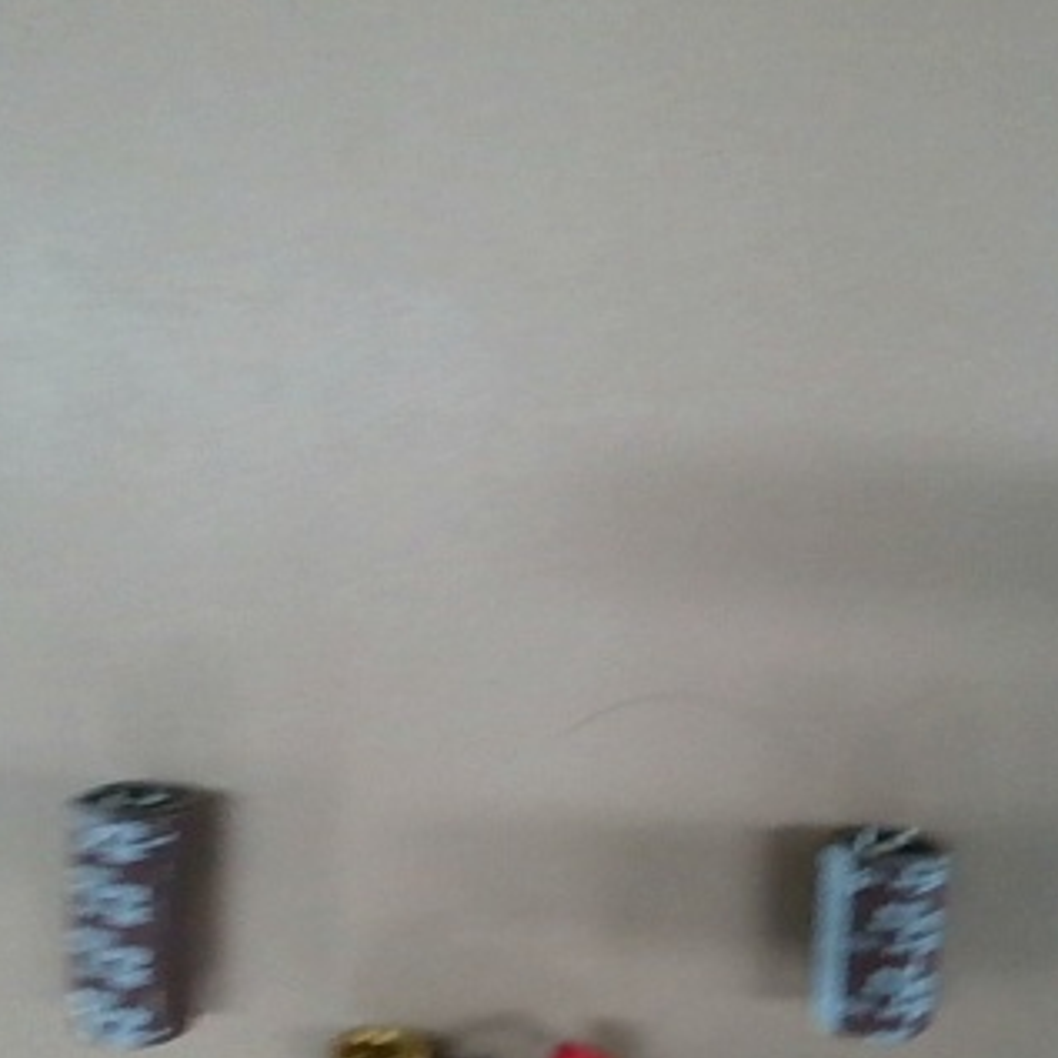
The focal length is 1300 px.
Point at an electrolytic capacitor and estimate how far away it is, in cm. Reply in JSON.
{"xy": [145, 836], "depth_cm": 31.0}
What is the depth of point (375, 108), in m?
0.299
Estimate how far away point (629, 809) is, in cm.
33.1
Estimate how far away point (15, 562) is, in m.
0.325
